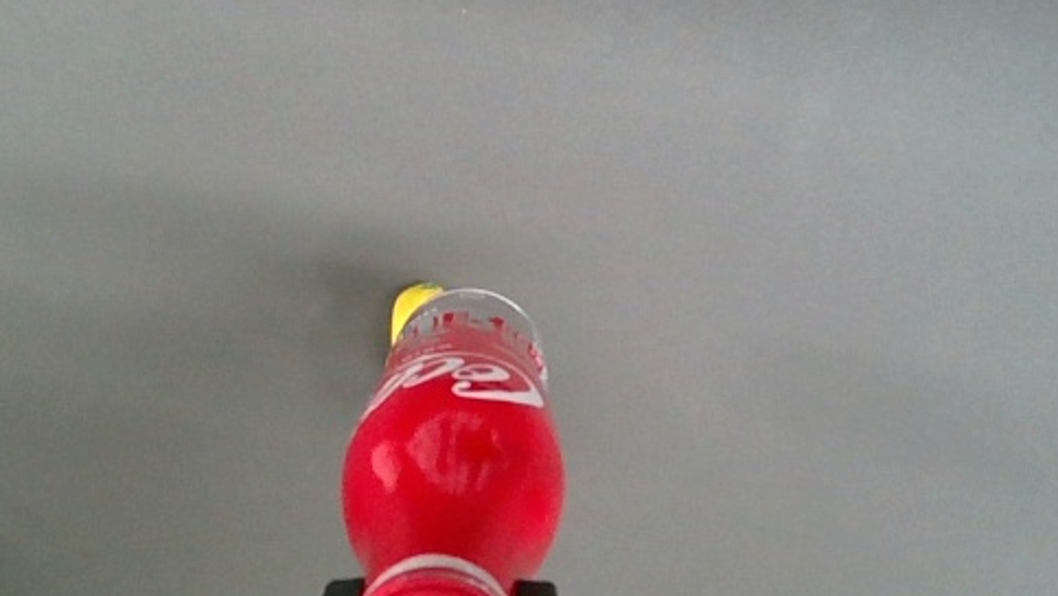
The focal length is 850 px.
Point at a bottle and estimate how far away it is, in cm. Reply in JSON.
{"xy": [452, 472], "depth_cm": 15.7}
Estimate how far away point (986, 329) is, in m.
0.524
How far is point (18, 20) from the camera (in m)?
0.494
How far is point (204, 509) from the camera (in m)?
0.594
